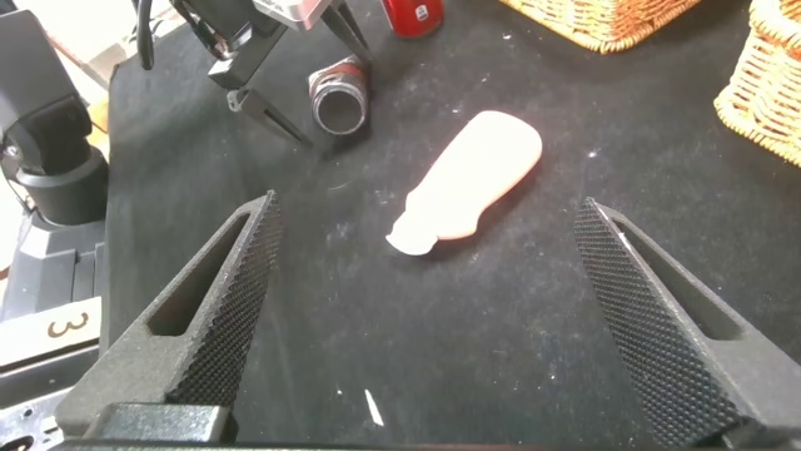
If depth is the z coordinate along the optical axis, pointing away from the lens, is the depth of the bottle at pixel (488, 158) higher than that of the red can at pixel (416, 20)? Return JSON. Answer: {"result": "no"}
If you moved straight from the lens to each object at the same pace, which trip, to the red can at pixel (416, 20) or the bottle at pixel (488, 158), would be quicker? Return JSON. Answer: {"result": "the bottle"}
